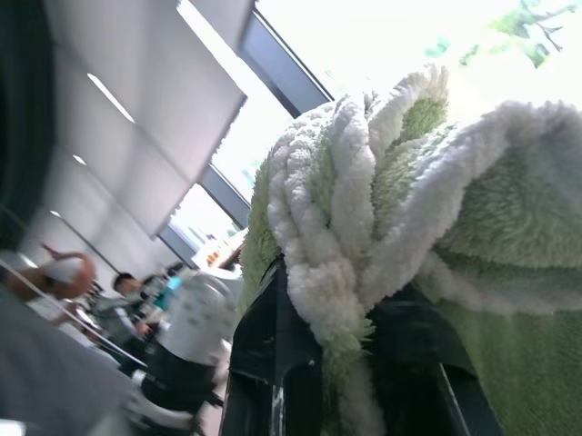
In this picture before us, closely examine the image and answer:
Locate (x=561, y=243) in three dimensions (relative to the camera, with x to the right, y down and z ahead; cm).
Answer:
(5.4, 0.5, 6.9)

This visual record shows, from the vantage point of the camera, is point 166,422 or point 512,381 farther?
point 166,422

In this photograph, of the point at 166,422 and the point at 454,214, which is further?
the point at 166,422

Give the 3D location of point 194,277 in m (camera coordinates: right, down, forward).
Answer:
(-0.077, 0.052, 0.305)

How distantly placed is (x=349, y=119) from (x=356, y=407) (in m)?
0.053

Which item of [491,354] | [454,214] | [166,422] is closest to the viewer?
[454,214]

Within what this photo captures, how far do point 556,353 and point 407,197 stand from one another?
0.219ft

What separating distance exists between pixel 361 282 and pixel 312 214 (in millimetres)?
17

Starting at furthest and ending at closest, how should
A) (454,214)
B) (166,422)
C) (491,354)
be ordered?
1. (166,422)
2. (491,354)
3. (454,214)

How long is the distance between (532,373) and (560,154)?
62mm

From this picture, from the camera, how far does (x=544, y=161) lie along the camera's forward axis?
0.215 feet

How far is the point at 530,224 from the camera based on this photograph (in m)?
0.070

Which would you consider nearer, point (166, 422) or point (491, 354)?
point (491, 354)

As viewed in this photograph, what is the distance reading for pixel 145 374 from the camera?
29.0 cm

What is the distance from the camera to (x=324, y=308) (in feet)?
0.193

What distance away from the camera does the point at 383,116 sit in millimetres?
72

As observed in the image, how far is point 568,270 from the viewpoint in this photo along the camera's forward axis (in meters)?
0.074

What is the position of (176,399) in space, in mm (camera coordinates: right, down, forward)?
(-85, 144, 282)

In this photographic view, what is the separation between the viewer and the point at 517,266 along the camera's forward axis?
0.075 metres

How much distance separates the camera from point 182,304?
0.967ft

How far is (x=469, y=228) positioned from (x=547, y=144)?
0.067 feet

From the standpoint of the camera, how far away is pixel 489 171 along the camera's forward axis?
0.236 feet
